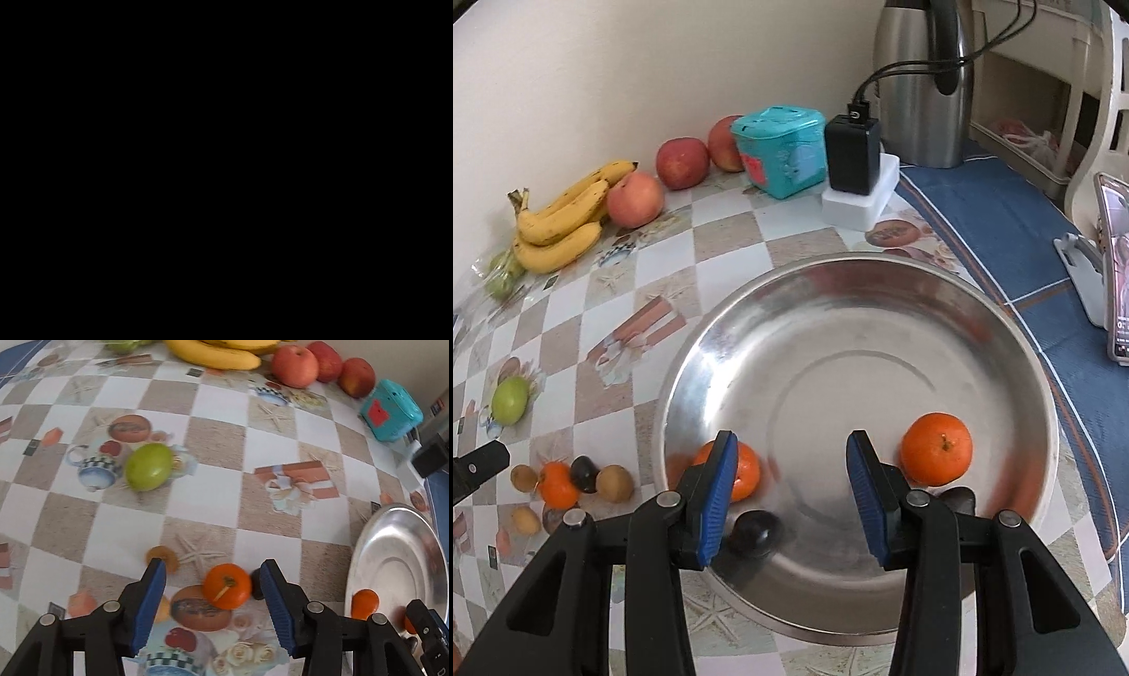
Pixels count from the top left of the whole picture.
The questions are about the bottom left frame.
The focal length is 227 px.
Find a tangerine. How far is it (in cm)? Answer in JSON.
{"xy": [227, 585], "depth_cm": 15.5}
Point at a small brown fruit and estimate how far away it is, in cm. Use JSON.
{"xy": [162, 551], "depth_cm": 16.9}
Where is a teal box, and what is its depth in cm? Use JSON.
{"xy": [389, 415], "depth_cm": 24.7}
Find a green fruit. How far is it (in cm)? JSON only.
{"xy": [150, 467], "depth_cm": 18.5}
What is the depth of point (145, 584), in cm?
9.1
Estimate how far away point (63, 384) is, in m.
0.25
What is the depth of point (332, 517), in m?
0.22
